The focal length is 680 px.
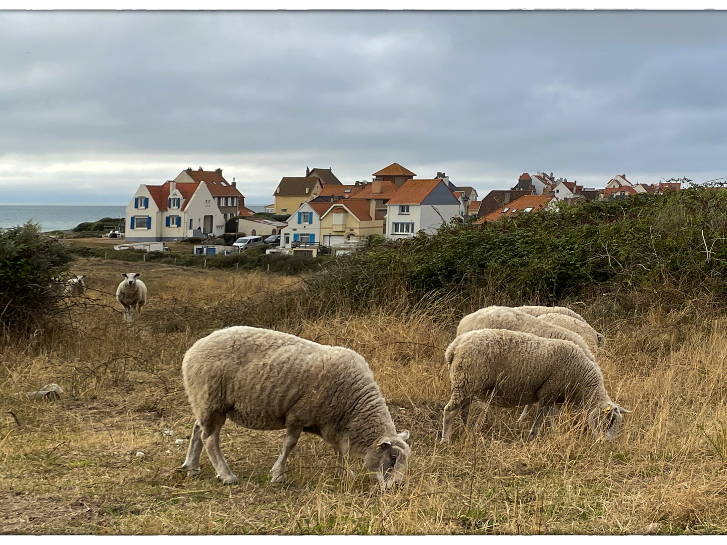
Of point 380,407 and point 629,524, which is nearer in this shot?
point 629,524

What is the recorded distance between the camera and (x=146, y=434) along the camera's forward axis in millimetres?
6366

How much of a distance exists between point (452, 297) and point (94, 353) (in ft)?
21.3

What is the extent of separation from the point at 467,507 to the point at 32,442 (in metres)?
3.84

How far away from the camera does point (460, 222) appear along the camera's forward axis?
15.7 m

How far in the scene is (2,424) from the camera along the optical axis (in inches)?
254

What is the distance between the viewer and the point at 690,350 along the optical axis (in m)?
9.03

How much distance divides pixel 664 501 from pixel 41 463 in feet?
15.3

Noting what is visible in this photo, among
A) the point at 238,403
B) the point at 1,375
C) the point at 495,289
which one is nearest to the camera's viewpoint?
the point at 238,403

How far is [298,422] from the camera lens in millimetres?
5031

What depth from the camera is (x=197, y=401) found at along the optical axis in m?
5.01

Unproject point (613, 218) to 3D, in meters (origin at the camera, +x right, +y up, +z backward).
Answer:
(5.92, 1.29, -16.16)

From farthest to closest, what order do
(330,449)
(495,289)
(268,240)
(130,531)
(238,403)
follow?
(268,240) → (495,289) → (330,449) → (238,403) → (130,531)

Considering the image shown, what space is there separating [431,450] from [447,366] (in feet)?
6.31

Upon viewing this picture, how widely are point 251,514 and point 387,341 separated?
200 inches

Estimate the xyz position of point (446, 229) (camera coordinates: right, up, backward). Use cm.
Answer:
(184, 94, -1506)

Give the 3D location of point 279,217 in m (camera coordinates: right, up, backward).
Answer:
(-2.97, 1.97, -24.25)

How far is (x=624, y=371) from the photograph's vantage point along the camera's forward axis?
851 centimetres

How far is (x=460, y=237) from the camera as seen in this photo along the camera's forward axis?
47.4ft

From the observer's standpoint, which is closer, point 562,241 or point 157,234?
point 562,241

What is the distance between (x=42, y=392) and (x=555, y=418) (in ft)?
17.6

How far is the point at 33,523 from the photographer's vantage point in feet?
14.1
